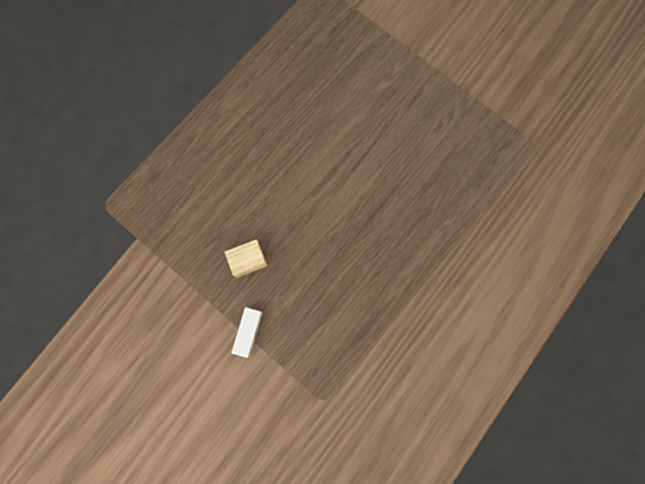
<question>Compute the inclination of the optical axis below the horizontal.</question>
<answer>about 79 deg</answer>
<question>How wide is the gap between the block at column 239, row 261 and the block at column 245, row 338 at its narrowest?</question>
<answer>about 5 cm</answer>
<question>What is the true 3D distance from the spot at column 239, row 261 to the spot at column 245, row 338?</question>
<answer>about 10 cm</answer>
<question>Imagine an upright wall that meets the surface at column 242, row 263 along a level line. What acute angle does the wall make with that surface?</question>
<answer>about 90 deg</answer>
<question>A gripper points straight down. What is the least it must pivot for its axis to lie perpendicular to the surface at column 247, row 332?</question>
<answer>about 1 deg</answer>
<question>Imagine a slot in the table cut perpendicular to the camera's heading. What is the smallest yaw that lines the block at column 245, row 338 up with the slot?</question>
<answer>about 75 deg</answer>
